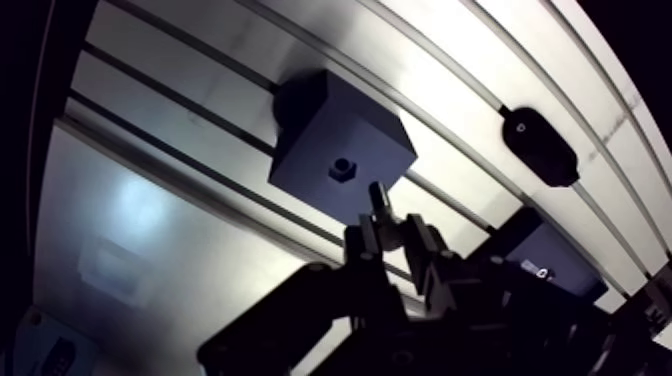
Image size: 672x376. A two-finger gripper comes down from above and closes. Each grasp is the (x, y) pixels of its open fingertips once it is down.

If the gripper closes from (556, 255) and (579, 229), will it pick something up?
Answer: Yes

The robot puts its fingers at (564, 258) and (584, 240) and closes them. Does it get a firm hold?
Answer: Yes

